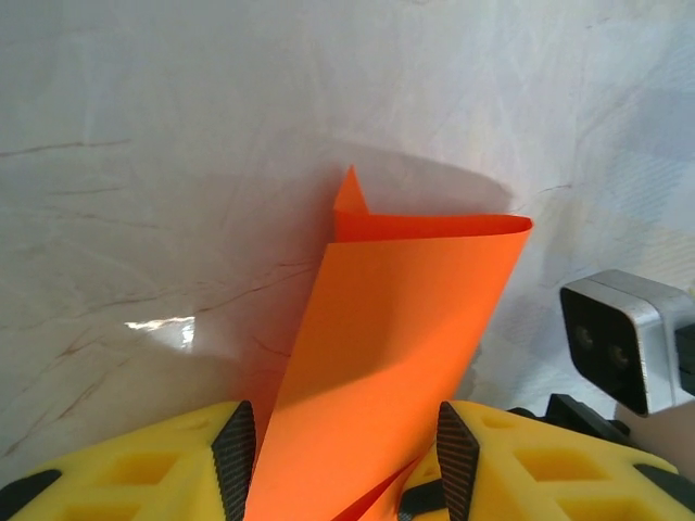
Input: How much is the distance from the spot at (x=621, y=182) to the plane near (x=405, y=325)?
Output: roughly 16.4cm
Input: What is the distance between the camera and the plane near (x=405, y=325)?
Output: roughly 10.9cm
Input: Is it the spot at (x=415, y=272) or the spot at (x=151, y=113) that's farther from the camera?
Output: the spot at (x=415, y=272)
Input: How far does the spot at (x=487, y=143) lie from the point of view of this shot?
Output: roughly 12.0cm
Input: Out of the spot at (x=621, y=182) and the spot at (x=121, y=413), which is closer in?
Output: the spot at (x=121, y=413)
